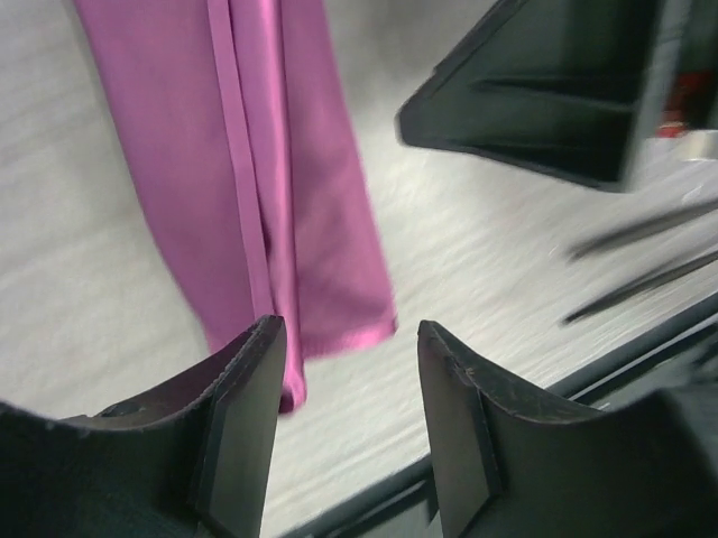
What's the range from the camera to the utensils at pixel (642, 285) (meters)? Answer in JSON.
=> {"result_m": 0.314}
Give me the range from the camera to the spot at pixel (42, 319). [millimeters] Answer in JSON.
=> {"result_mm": 198}
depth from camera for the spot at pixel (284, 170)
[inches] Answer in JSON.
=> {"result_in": 7.3}
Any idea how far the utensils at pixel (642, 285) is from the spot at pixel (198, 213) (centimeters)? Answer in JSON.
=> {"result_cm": 30.3}
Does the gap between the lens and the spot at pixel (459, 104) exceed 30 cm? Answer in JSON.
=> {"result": false}
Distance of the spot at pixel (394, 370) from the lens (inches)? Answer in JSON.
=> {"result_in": 10.7}
